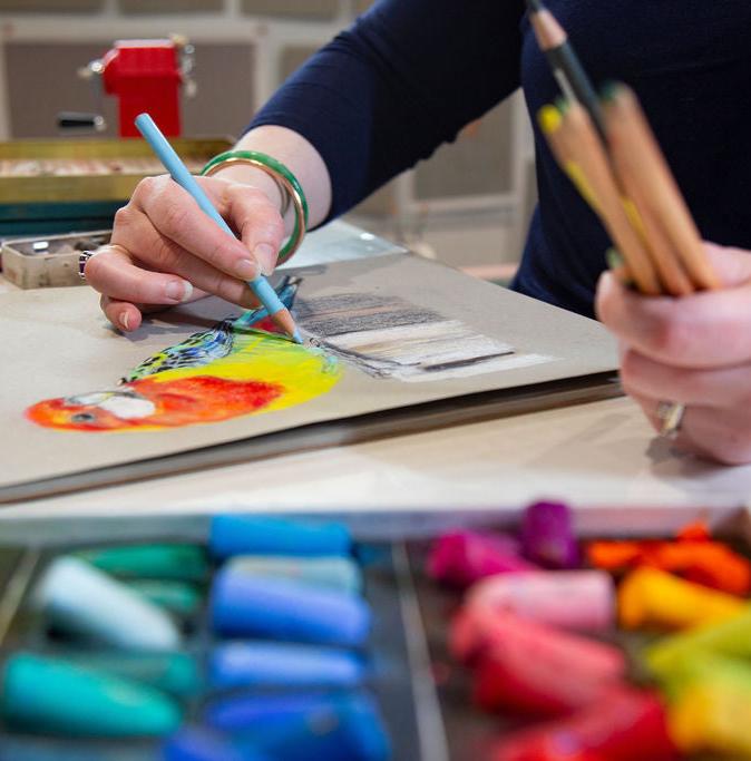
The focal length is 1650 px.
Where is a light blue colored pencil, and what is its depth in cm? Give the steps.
Location: (216, 216)
Opposite edges: (140, 114), (301, 341)
Size in pixels = √((301 - 140)² + (341 - 114)²) = 278 px
Physical size ≈ 12.7 cm
Distance from the camera = focal length × physical size / size in pixels = 1650 × 12.7 / 278 = 75.4 cm
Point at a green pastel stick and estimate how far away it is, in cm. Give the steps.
Location: (145, 669)
Opposite edges: (56, 653), (202, 679)
Size in pixels = √((202 - 56)² + (679 - 653)²) = 148 px
Physical size ≈ 3.7 cm
Distance from the camera = focal length × physical size / size in pixels = 1650 × 3.7 / 148 = 41.2 cm
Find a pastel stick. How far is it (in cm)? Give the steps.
Location: (285, 611)
Opposite edges: (211, 598), (369, 624)
Size in pixels = √((369 - 211)² + (624 - 598)²) = 160 px
Physical size ≈ 4.2 cm
Distance from the camera = focal length × physical size / size in pixels = 1650 × 4.2 / 160 = 43.3 cm
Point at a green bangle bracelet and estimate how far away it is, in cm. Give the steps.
Location: (280, 179)
Opposite edges: (235, 150), (306, 228)
Size in pixels = √((306 - 235)² + (228 - 150)²) = 105 px
Physical size ≈ 5.5 cm
Distance from the camera = focal length × physical size / size in pixels = 1650 × 5.5 / 105 = 86.4 cm
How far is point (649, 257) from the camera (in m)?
0.494
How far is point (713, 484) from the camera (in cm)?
57.3
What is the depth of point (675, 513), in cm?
48.7
